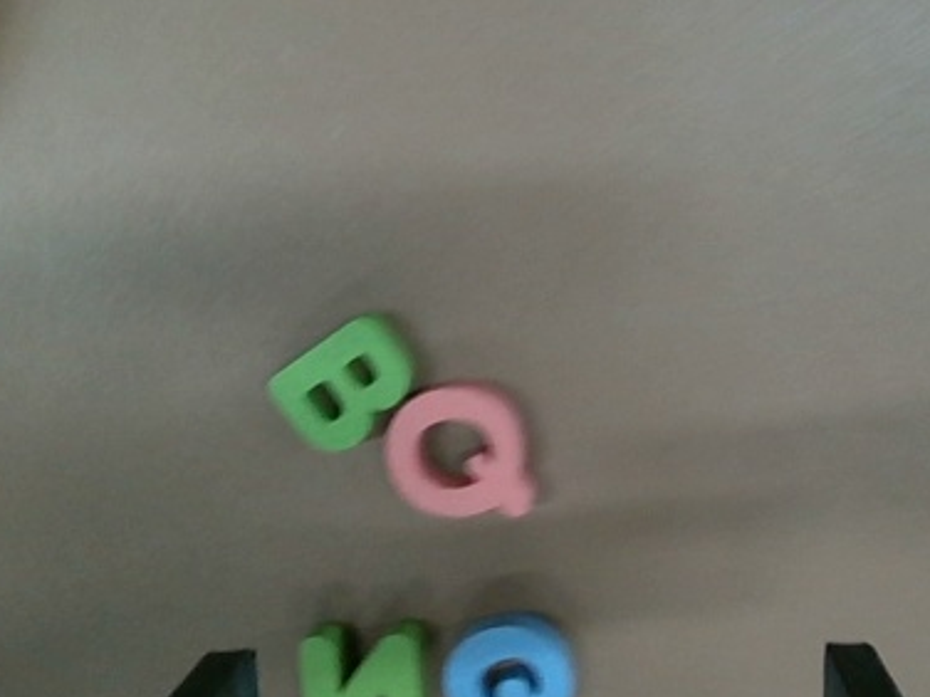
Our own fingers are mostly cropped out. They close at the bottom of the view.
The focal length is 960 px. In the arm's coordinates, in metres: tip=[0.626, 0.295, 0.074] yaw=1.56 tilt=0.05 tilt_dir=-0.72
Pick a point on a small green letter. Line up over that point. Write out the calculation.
Small green letter: pixel (342, 695)
Spot straight below the gripper: (568, 509)
Gap right in the image: about -0.057 m
Gap up in the image: about -0.046 m
Image right, in the arm's axes = (cos(yaw), sin(yaw)) = (cos(1.56), sin(1.56)) = (0.011, 1.000)
Image up, in the arm's axes = (-sin(yaw), cos(yaw)) = (-1.000, 0.011)
Move = gap right * image right + gap up * image up = -0.057 * (0.011, 1.000) + (-0.046) * (-1.000, 0.011) = (0.045, -0.058) m
Target = tip + move = (0.626, 0.295) + (0.045, -0.058) = (0.671, 0.237) m
Length of the move = sqrt(0.045^2 + (-0.058)^2) = 0.073 m
Already lined up (within 0.02 m)? 0.073 >= 0.02, so no
